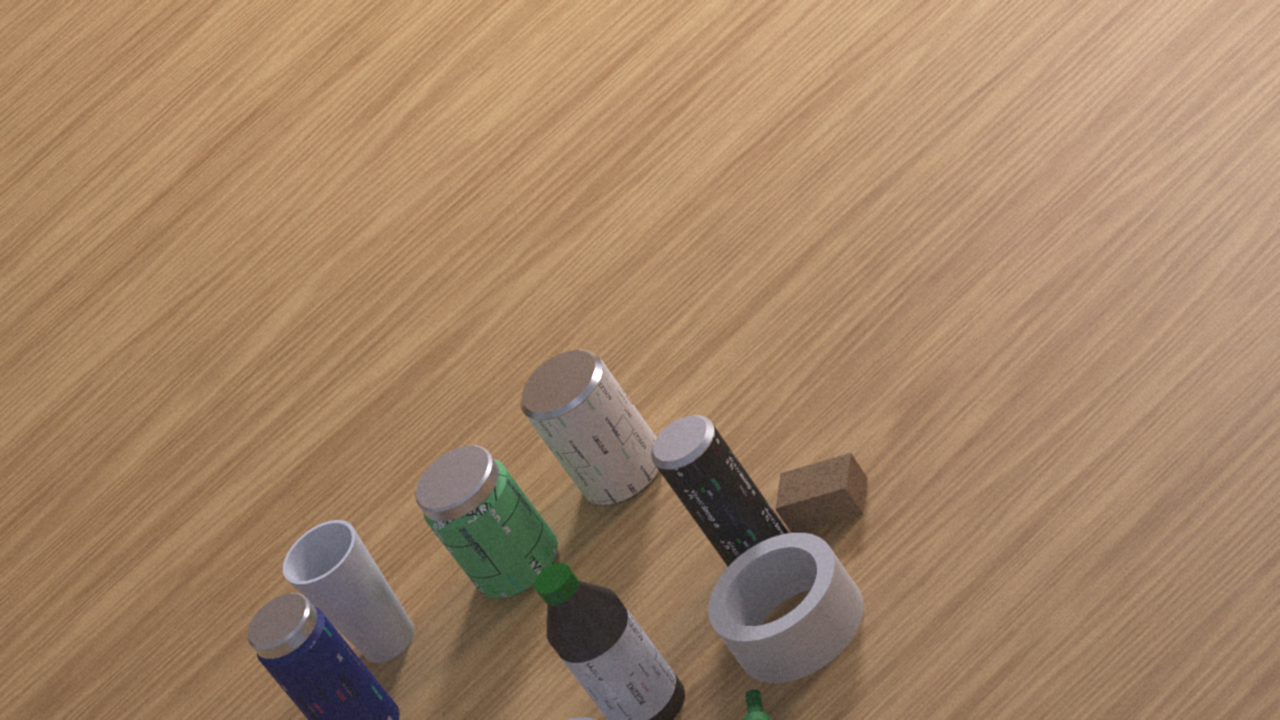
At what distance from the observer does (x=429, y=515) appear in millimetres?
3283

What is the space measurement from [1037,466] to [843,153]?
49.2 cm

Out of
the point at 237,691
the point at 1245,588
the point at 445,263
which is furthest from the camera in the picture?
the point at 445,263

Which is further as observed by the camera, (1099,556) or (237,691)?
(237,691)

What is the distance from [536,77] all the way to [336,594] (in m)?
0.73

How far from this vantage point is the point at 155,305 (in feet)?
12.81

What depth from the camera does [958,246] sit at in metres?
3.36

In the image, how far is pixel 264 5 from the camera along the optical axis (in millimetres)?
4202

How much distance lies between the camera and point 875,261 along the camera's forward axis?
11.169 ft

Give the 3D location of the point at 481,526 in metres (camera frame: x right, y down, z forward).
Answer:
(-0.123, 0.129, 3.276)

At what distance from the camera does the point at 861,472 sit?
3207mm

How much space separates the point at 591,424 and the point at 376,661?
0.862 ft

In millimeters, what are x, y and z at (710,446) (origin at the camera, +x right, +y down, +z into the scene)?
(52, 64, 3123)

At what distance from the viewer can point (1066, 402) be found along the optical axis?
3.16 metres

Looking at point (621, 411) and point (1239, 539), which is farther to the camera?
point (621, 411)

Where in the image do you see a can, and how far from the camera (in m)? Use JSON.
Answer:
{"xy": [714, 487], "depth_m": 3.136}

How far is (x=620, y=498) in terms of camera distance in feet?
10.95

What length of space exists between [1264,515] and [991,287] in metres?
0.41
